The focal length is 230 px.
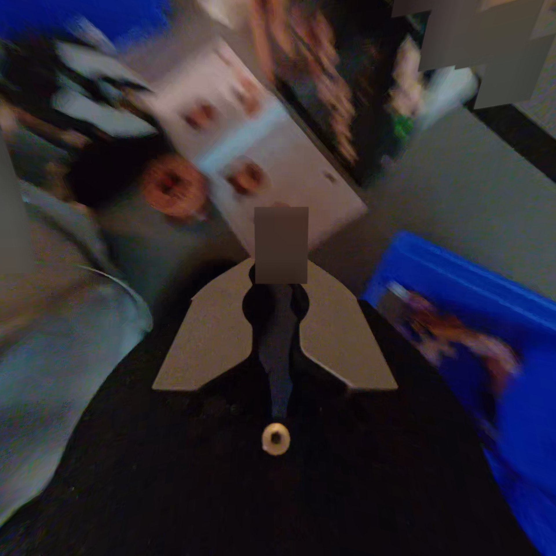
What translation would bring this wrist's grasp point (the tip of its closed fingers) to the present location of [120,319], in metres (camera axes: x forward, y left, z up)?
(0.223, 0.246, -0.076)

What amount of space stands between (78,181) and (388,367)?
519 mm

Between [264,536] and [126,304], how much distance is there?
415 millimetres

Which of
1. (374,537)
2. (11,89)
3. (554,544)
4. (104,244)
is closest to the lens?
(374,537)

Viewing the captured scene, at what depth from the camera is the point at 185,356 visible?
71 mm

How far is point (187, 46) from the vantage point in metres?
0.426

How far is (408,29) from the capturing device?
15.6 cm

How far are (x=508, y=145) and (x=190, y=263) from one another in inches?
18.70

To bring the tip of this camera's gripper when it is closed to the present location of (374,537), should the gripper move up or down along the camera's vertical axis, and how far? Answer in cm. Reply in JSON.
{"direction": "down", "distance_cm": 5.2}

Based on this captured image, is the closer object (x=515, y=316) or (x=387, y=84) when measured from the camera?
(x=387, y=84)

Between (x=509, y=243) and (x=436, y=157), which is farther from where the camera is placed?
(x=436, y=157)

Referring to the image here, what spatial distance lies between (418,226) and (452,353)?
6.48 inches

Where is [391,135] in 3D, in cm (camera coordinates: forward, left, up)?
(24.8, -12.1, 15.2)

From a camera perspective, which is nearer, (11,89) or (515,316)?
(515,316)

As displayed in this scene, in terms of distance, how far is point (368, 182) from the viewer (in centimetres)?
32.6

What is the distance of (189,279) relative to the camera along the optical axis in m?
0.348

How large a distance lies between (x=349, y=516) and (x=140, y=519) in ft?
0.116

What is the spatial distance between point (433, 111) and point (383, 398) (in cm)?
43.5

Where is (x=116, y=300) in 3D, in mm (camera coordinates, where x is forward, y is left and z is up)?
(363, 251, -35)

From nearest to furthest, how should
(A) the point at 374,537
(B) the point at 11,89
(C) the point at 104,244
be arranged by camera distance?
(A) the point at 374,537 < (B) the point at 11,89 < (C) the point at 104,244

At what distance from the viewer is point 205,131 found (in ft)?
1.267

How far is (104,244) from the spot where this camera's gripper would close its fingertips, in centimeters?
36.9

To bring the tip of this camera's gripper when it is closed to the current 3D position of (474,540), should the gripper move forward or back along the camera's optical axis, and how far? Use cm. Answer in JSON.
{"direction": "back", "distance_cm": 10.6}

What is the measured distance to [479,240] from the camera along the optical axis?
0.987 ft

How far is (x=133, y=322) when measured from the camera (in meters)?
0.385

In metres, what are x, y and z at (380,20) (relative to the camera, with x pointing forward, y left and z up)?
(0.167, -0.074, 0.185)

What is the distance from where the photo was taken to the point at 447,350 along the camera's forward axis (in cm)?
27.2
